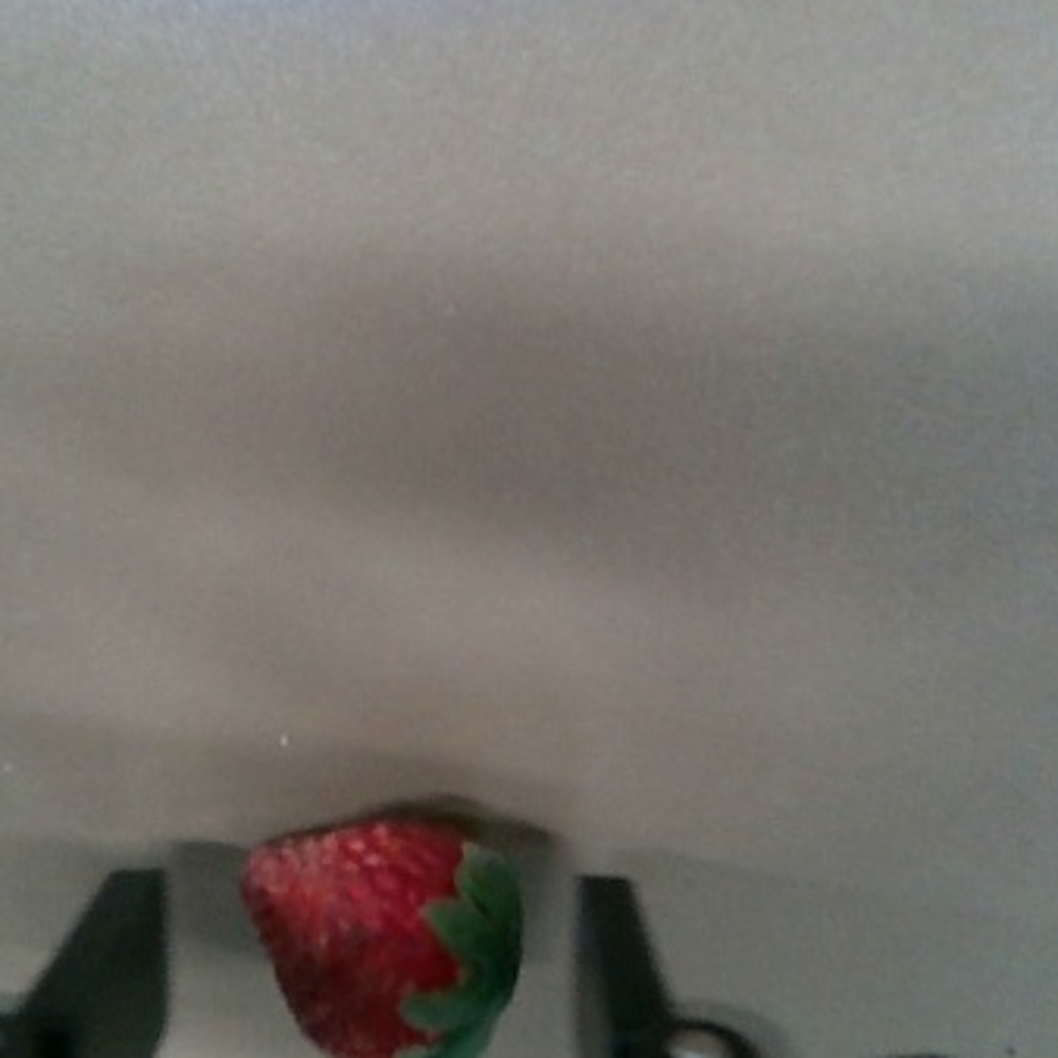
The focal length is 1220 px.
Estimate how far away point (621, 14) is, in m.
0.130
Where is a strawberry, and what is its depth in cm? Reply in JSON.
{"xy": [383, 915], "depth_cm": 13.8}
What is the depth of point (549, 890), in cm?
16.4
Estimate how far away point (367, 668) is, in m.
0.154
